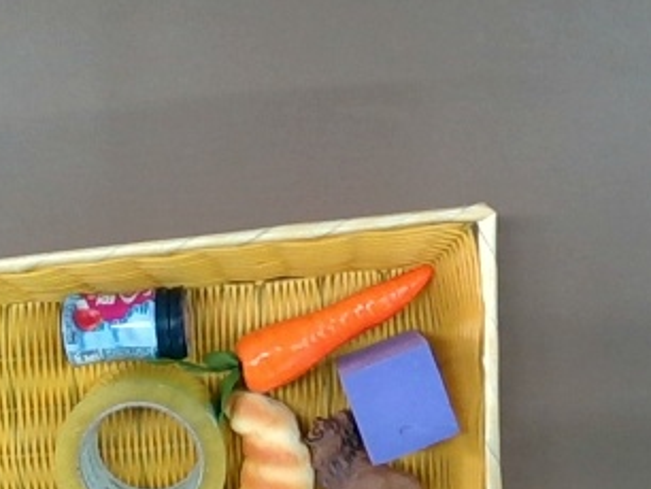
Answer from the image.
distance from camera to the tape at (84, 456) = 0.53 m
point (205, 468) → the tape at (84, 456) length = 0.08 m
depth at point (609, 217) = 0.57 m
